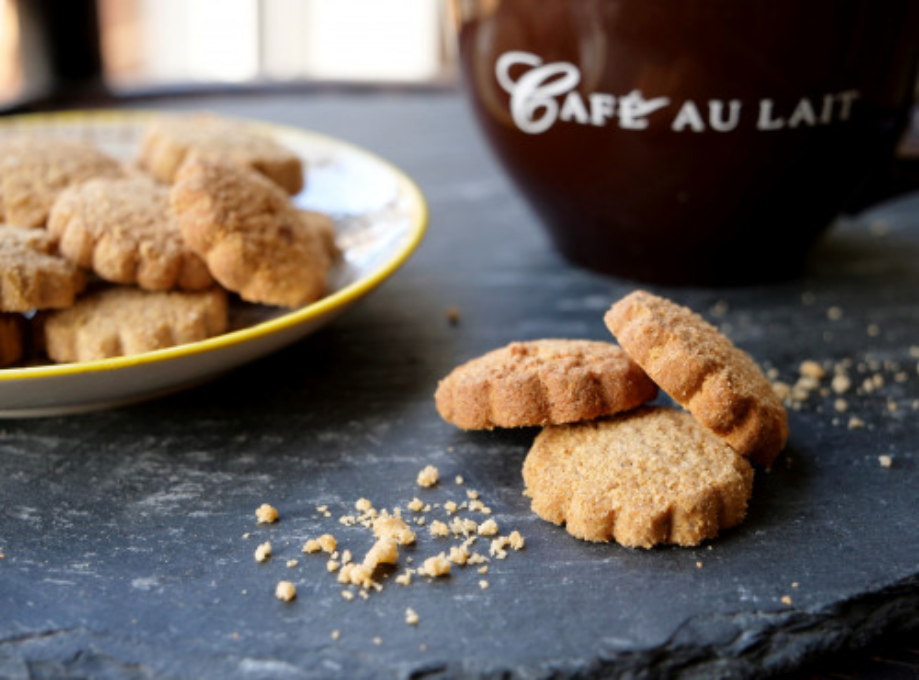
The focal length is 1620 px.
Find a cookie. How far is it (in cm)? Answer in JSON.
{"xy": [638, 478], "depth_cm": 33.4}
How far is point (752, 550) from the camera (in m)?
0.33
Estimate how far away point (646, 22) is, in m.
0.41
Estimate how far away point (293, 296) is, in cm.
38.6
